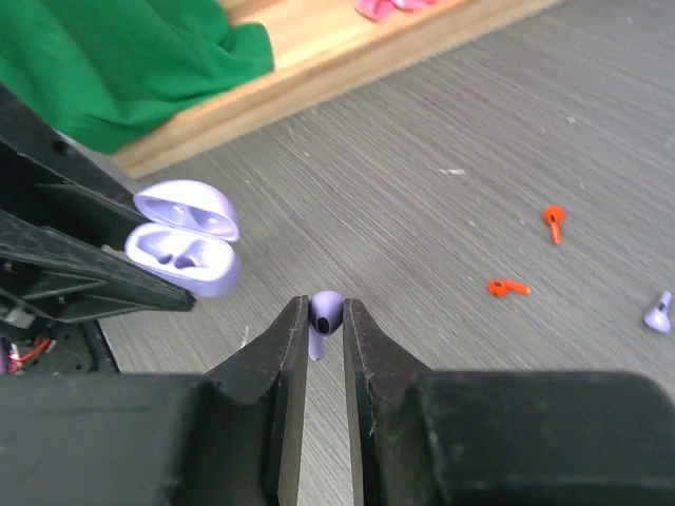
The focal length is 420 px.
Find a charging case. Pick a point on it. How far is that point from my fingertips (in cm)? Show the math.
Where the fingertips would meet: pixel (325, 307), depth ≈ 14.9 cm
Charging case: pixel (184, 247), depth ≈ 17.7 cm
Forward = object depth - fingertip depth = 17.7 - 14.9 = 2.8 cm
Right of the fingertips ≈ -6.1 cm
Down from the fingertips ≈ -2.2 cm
Distance = sqrt(forward^2 + right^2 + down^2) = sqrt(2.8^2 + (-6.1)^2 + (-2.2)^2) = 7.1 cm
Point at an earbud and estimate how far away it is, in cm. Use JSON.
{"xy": [327, 303], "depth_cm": 14.1}
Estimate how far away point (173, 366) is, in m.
0.39
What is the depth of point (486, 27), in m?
0.47
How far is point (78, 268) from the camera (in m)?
0.17
